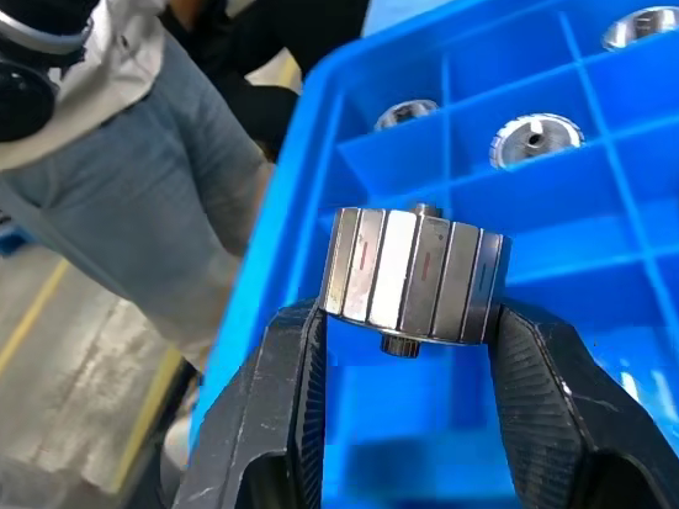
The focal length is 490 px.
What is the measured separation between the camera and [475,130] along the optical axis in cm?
19.3

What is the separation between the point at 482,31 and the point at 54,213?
0.542m

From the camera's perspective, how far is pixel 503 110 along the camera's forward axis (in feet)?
0.612

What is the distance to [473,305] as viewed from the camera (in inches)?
3.43

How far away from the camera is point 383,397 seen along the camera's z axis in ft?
0.491

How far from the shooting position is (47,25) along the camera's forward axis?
27.3cm

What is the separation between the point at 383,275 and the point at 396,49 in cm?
15.4

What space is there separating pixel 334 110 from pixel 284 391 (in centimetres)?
18.0

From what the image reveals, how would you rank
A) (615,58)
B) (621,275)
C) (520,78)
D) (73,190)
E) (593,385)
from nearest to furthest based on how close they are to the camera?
1. (593,385)
2. (621,275)
3. (615,58)
4. (520,78)
5. (73,190)

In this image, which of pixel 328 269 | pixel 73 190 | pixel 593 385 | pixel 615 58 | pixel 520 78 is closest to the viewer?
pixel 593 385

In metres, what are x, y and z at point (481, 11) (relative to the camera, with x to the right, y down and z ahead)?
(0.057, -0.098, 0.194)

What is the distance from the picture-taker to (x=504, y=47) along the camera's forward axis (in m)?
0.200

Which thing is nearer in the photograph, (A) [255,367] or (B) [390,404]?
(A) [255,367]

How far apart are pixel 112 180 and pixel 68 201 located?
0.178 feet

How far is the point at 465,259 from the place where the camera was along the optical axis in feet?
0.284

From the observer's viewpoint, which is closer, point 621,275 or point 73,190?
point 621,275

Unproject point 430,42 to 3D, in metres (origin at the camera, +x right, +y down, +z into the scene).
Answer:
(0.039, -0.090, 0.205)

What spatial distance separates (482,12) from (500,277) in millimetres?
147

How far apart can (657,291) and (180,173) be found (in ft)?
2.074

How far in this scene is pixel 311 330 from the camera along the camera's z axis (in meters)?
0.082

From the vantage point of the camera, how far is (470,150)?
0.195 m

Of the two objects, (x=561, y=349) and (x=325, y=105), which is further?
(x=325, y=105)

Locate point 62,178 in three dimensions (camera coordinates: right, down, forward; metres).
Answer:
(-0.310, -0.086, 0.547)
